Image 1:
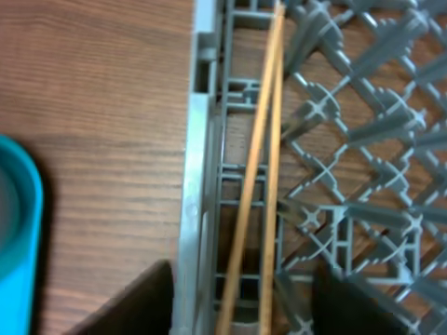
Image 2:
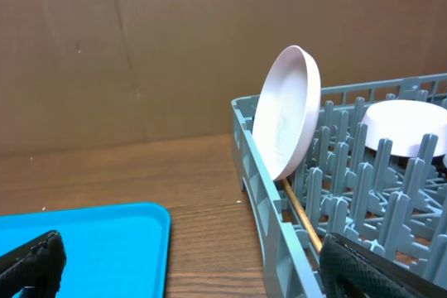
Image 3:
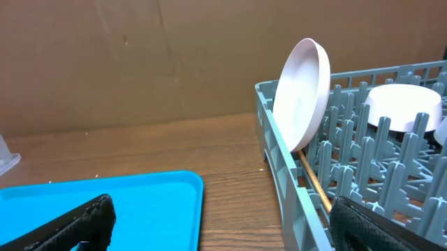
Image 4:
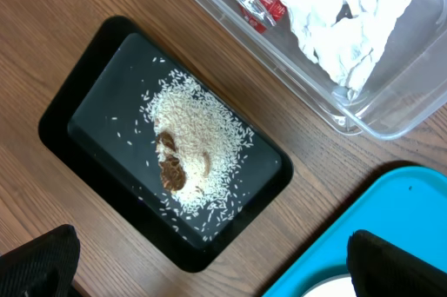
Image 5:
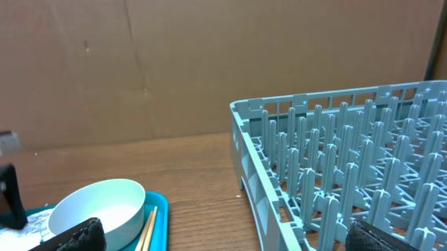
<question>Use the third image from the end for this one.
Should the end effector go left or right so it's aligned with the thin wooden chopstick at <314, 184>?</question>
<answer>right</answer>
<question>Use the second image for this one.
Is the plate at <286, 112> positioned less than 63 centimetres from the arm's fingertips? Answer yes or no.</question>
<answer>yes</answer>
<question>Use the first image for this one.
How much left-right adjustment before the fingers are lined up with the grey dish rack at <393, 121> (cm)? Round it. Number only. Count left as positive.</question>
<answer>-8</answer>
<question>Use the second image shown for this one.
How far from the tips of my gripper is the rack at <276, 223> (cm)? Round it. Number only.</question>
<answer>14</answer>
